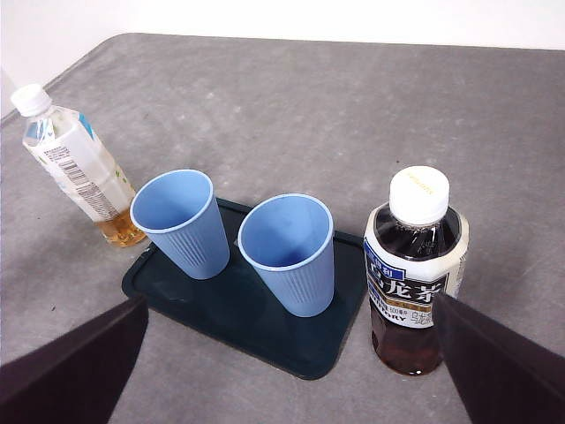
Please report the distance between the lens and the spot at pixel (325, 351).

The camera sees the spot at pixel (325, 351) at a depth of 0.369 m.

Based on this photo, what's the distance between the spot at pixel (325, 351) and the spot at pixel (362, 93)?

Going straight from the spot at pixel (325, 351) to the spot at pixel (362, 93) covers 0.411 m.

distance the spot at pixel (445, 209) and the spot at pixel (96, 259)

The 3D distance between the spot at pixel (445, 209) and the spot at pixel (96, 259) comes to 0.443 m.

